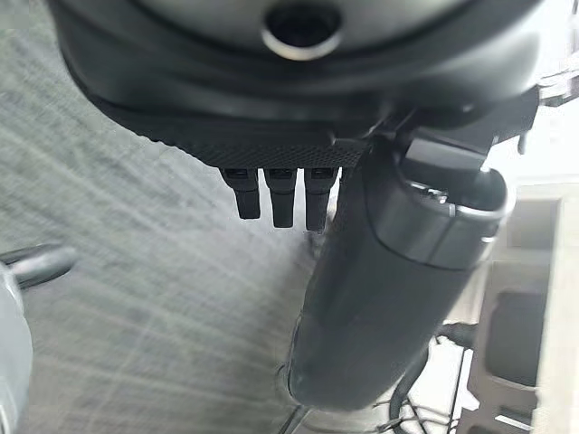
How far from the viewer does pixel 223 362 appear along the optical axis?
2.383 feet

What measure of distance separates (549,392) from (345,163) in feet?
2.082

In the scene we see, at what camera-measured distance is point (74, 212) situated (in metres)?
0.482

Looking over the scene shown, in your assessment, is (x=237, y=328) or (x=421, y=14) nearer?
(x=421, y=14)

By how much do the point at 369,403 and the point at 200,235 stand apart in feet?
2.079

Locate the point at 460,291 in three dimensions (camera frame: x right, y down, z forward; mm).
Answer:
(36, 14, 62)

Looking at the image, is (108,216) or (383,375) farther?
(108,216)

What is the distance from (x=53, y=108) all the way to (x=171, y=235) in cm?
29.4

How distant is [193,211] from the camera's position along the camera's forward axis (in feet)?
2.105

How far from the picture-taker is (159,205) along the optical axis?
0.585 metres

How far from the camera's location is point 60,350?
0.478 m

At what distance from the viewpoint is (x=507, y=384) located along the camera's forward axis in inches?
22.26

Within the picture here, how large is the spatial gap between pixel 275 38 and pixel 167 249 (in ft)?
2.094

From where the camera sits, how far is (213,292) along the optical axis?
27.33 inches

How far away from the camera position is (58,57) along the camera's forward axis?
44.7 cm

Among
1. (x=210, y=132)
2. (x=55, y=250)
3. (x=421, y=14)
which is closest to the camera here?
(x=421, y=14)

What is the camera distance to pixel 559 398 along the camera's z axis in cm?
44.8

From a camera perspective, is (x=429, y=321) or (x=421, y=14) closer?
(x=421, y=14)

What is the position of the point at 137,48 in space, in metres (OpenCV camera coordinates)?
(-0.027, -0.029, 0.044)

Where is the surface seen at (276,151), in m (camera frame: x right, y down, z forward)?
(-0.008, -0.023, 0.081)

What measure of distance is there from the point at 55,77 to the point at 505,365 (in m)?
1.006

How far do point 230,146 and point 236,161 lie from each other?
0.041 ft

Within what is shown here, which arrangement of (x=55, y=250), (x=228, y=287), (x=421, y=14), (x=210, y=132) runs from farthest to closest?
(x=228, y=287)
(x=55, y=250)
(x=210, y=132)
(x=421, y=14)
